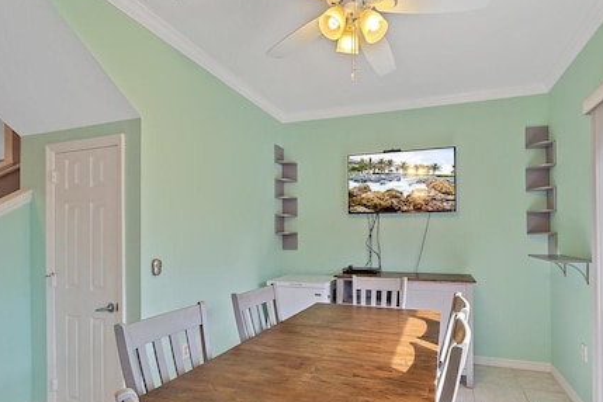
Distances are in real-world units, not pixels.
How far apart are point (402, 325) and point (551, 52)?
245 cm

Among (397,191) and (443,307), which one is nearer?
(443,307)

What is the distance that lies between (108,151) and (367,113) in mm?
2438

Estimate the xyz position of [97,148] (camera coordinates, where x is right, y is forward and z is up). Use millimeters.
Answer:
(-1342, 2534, 325)

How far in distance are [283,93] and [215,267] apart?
185 cm

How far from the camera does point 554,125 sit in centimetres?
271

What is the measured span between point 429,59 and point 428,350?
7.66 feet

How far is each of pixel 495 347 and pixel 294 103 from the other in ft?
10.8

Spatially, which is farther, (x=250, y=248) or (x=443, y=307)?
(x=250, y=248)

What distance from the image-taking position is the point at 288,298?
3.27 metres

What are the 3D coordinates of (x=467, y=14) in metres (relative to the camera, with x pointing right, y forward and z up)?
(1.10, 2.14, 1.19)

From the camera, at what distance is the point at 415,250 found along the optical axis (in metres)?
3.29

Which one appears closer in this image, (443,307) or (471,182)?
(443,307)

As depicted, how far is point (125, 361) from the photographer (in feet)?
4.04

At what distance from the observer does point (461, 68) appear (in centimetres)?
278

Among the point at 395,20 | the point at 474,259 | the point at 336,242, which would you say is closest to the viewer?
the point at 395,20

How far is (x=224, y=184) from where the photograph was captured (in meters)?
3.12

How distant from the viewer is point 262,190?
3670mm

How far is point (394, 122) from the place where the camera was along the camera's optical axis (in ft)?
11.7

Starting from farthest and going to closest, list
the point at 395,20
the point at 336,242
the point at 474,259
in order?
the point at 336,242, the point at 474,259, the point at 395,20

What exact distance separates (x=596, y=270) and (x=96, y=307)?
10.6ft

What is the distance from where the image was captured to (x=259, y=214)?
3.59m

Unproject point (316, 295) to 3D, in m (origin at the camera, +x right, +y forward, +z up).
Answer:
(0.17, 3.13, -0.95)
